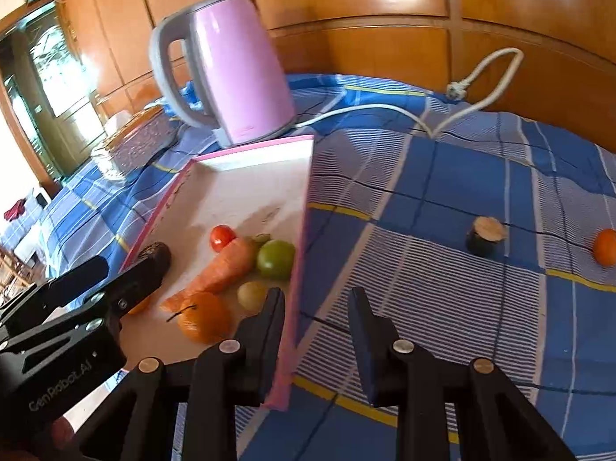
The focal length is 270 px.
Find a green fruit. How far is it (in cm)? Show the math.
Pixel: (276, 255)
Endpoints: (271, 277), (279, 240)
Span in the image = √((279 - 271)² + (277 - 240)²) = 38 px
True span ≈ 2.9 cm
Depth = focal length × true span / span in the image = 270 × 2.9 / 38 = 20.6 cm
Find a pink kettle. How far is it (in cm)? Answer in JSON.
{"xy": [241, 88], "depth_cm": 33.8}
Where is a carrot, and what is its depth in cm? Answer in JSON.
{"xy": [236, 257], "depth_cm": 21.3}
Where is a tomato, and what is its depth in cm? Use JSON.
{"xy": [222, 233], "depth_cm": 24.0}
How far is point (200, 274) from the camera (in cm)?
21.1
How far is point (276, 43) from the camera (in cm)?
48.0
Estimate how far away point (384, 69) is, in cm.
42.8
